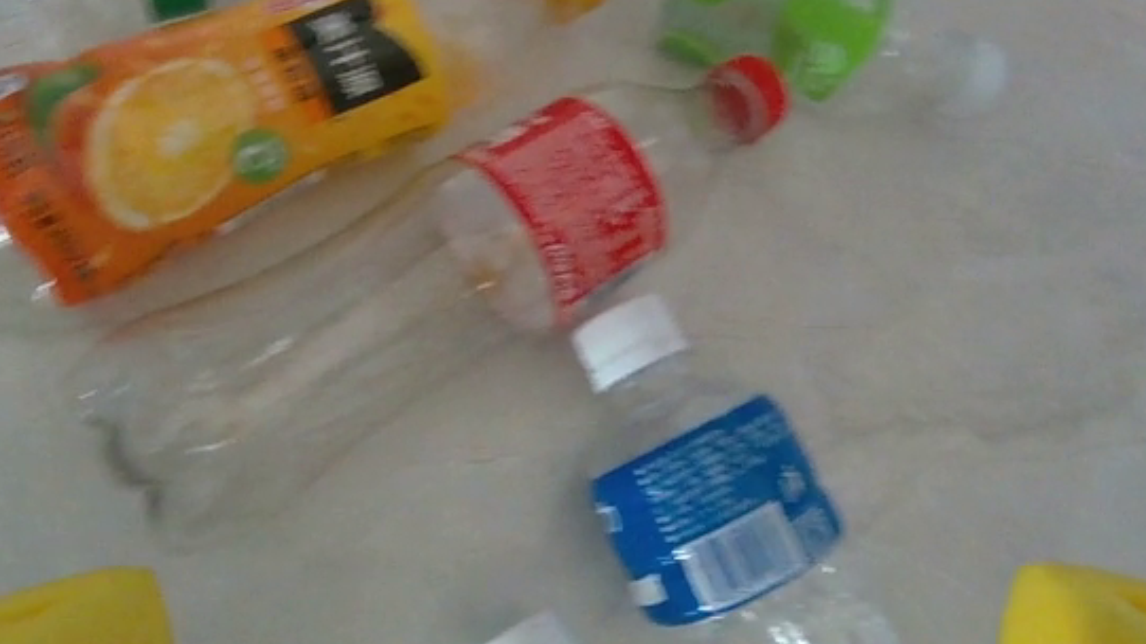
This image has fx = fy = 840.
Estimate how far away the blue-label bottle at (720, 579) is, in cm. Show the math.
Real size ≈ 6.0 cm
Opposite edges: (647, 615), (841, 521)
Size in the image = √((841 - 647)² + (615 - 521)²) = 216 px
Depth = focal length · real size / size in the image = 840 · 6.0 / 216 = 23.3 cm
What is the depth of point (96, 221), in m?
0.205
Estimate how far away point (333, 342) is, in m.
0.222
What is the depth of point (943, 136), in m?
0.374
